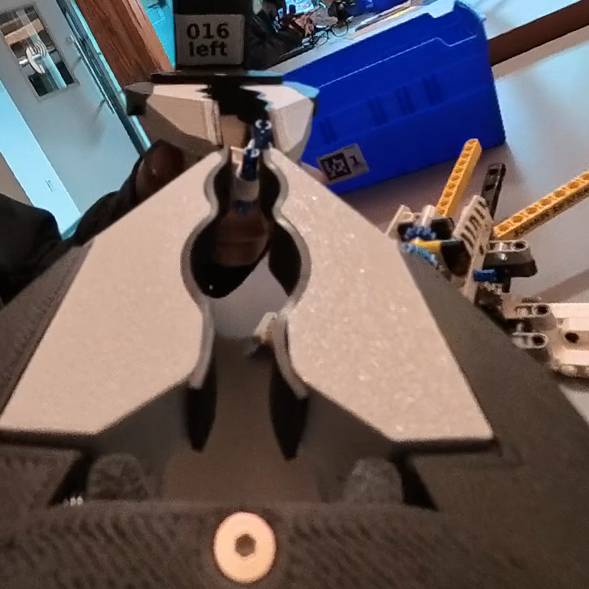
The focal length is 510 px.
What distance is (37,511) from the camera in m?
0.060

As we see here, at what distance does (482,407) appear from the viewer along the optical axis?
74 millimetres

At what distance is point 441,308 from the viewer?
3.43 inches

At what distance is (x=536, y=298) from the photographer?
26.1 cm

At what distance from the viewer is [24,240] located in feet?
1.415

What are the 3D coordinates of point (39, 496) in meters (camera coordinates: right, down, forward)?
(-0.029, 0.022, 0.061)

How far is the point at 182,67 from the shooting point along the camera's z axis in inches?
10.88

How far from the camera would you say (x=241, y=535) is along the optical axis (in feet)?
0.189

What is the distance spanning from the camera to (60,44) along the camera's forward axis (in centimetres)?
437.7

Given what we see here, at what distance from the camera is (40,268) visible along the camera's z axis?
1.387 feet
